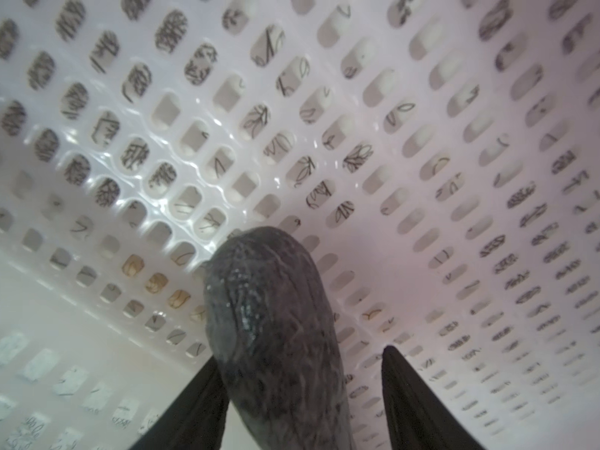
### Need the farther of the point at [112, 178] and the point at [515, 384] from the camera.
The point at [515, 384].

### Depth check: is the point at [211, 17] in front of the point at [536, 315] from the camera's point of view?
Yes.

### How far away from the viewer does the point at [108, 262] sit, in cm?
Around 9.5 centimetres.

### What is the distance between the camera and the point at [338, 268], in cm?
Around 9.6 centimetres.

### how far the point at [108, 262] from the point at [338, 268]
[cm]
Around 8.5 centimetres.

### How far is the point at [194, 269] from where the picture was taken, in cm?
Around 9.7 centimetres.

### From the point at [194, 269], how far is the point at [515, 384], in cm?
Around 16.0 centimetres.

